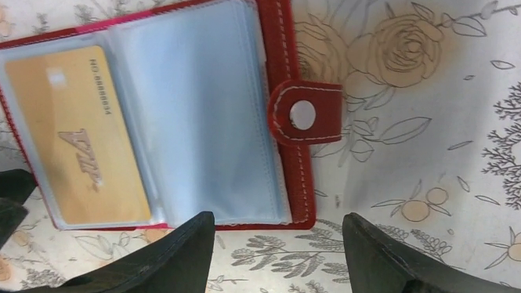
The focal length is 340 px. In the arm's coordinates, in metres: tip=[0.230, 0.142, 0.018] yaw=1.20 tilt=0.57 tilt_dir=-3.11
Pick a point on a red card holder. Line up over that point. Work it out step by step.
Red card holder: pixel (291, 89)
Where the gripper would land: (283, 211)
Gap right in the picture: about 0.009 m
Gap up in the picture: about 0.058 m
Picture right, in the arm's axes = (cos(yaw), sin(yaw)) = (cos(1.20), sin(1.20)) = (0.362, 0.932)
Picture up, in the arm's axes = (-sin(yaw), cos(yaw)) = (-0.932, 0.362)
Move = gap right * picture right + gap up * picture up = 0.009 * (0.362, 0.932) + 0.058 * (-0.932, 0.362) = (-0.051, 0.029) m
Goal = tip + move = (0.230, 0.142) + (-0.051, 0.029) = (0.179, 0.171) m
Distance to move = sqrt((-0.051)^2 + 0.029^2) = 0.059 m
Lined up already (within 0.02 m)? 0.059 >= 0.02, so no
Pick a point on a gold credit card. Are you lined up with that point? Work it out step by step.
Gold credit card: pixel (63, 87)
Where the gripper would land: (283, 211)
Gap right in the picture: about -0.106 m
Gap up in the picture: about 0.057 m
Picture right, in the arm's axes = (cos(yaw), sin(yaw)) = (cos(1.20), sin(1.20)) = (0.362, 0.932)
Picture up, in the arm's axes = (-sin(yaw), cos(yaw)) = (-0.932, 0.362)
Move = gap right * picture right + gap up * picture up = -0.106 * (0.362, 0.932) + 0.057 * (-0.932, 0.362) = (-0.091, -0.078) m
Goal = tip + move = (0.230, 0.142) + (-0.091, -0.078) = (0.139, 0.064) m
Distance to move = sqrt((-0.091)^2 + (-0.078)^2) = 0.120 m
Lined up (within 0.02 m)? 0.120 >= 0.02, so no
